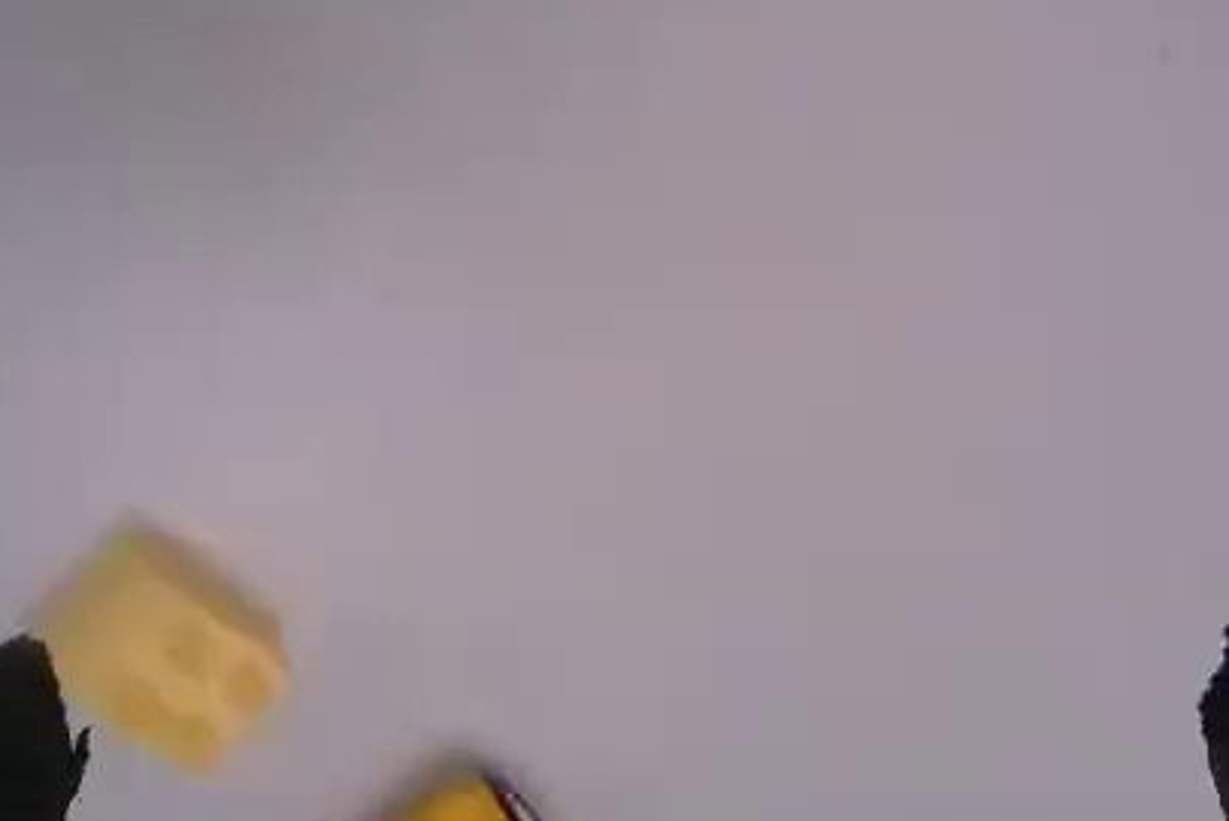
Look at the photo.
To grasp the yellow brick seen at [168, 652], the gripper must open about 5.4 cm.
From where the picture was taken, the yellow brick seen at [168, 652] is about 25.4 cm away.
